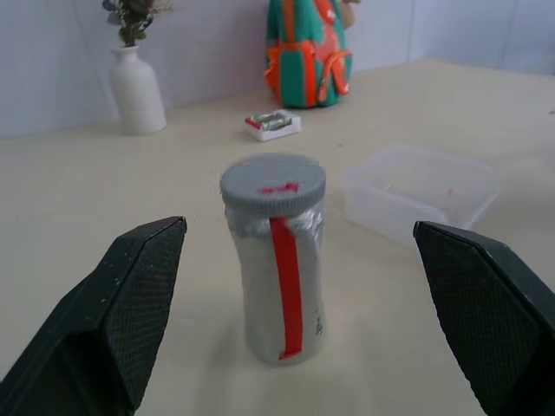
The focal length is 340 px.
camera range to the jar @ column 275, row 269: 166 millimeters
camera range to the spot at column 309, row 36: 568 millimeters
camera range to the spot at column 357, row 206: 322 millimeters
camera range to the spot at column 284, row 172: 168 millimeters
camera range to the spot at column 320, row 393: 184 millimeters
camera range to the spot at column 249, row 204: 152 millimeters
